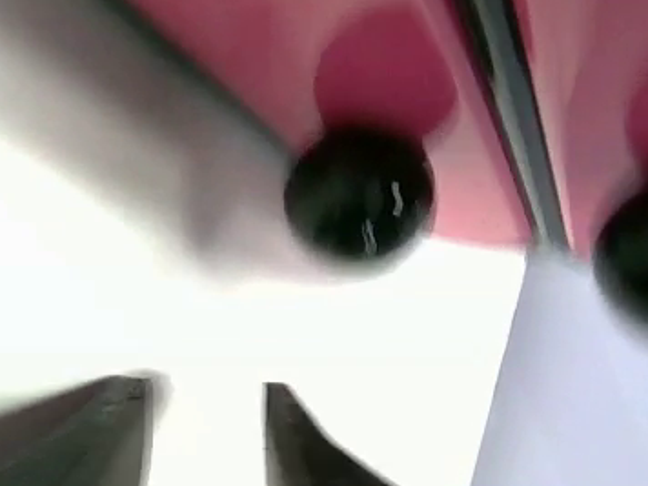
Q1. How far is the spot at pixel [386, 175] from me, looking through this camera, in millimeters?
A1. About 142 millimeters

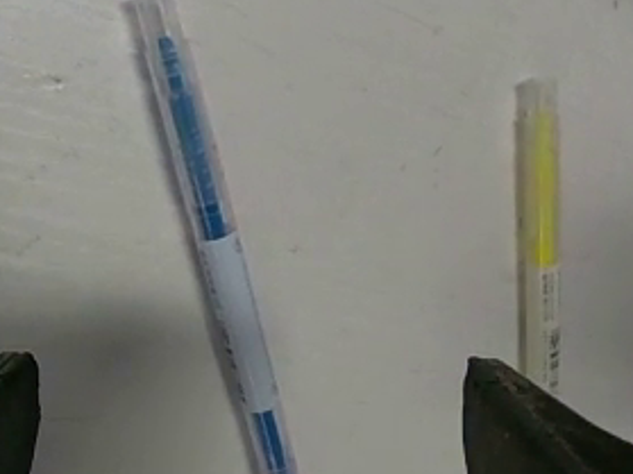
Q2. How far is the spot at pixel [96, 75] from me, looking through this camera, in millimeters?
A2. About 180 millimeters

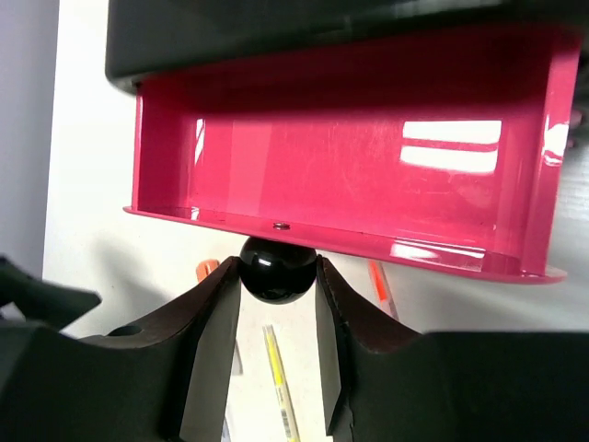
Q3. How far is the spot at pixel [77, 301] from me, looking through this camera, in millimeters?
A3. About 358 millimeters

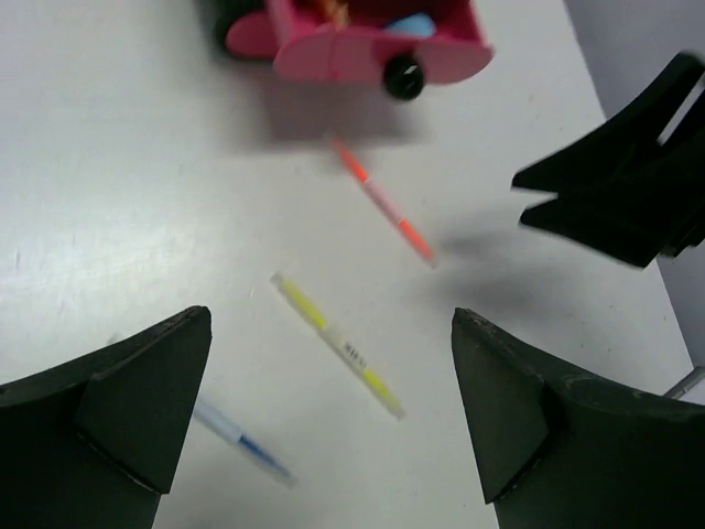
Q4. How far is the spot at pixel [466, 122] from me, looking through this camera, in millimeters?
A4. About 464 millimeters

